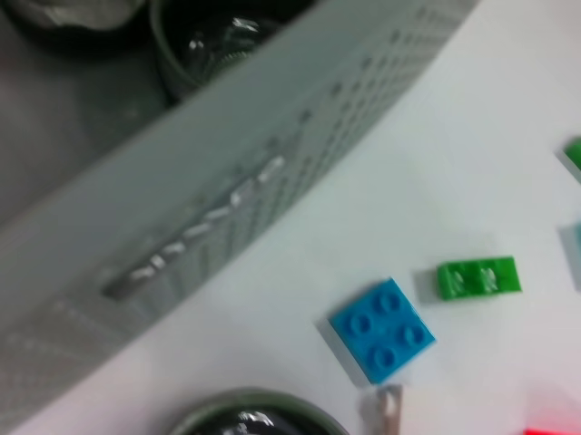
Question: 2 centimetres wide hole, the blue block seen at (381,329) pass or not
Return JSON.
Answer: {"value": false}

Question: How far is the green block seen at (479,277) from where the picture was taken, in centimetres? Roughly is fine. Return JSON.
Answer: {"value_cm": 24}

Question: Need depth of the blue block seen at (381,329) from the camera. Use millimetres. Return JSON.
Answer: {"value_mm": 230}

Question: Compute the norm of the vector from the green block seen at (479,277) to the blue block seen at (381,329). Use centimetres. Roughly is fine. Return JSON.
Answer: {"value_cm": 5}

